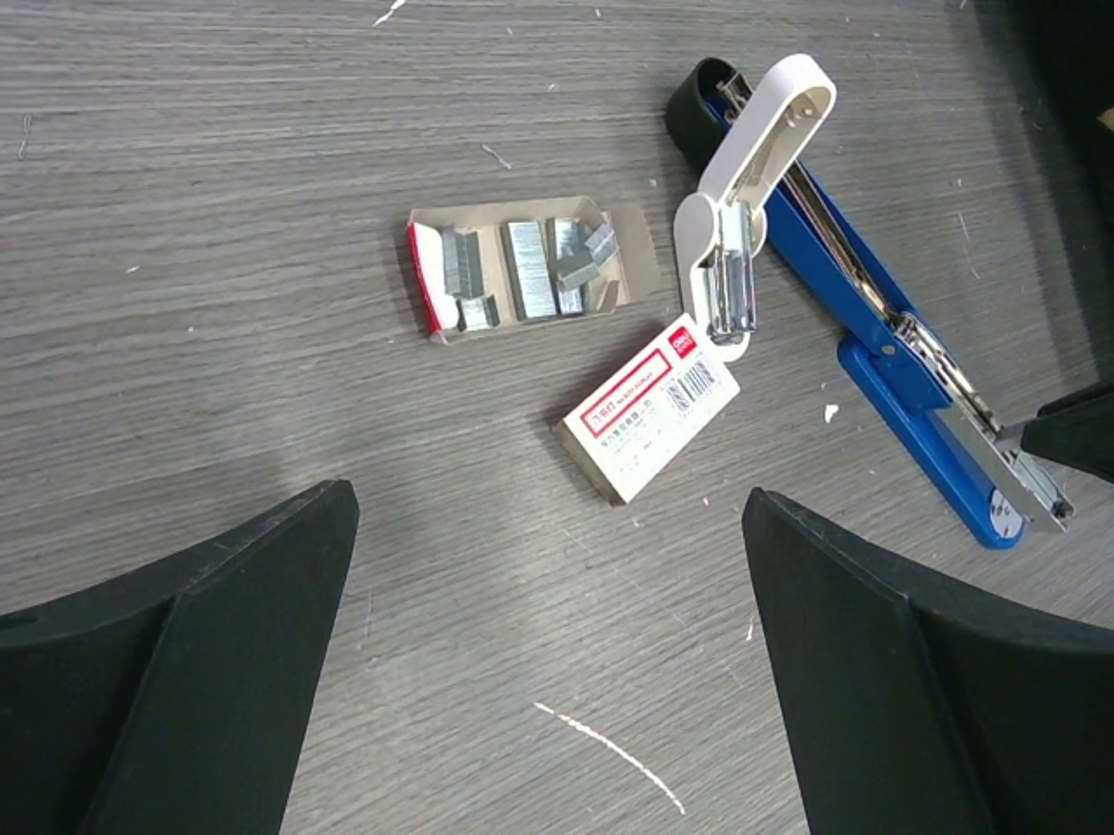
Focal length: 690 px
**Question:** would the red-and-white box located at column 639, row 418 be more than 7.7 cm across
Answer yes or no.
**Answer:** No.

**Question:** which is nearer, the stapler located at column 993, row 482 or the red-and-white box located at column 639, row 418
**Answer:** Looking at the stapler located at column 993, row 482 and the red-and-white box located at column 639, row 418, the camera sits closer to the red-and-white box.

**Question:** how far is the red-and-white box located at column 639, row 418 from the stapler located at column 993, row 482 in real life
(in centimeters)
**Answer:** As the crow flies, the stapler located at column 993, row 482 to the red-and-white box located at column 639, row 418 is 20.9 cm.

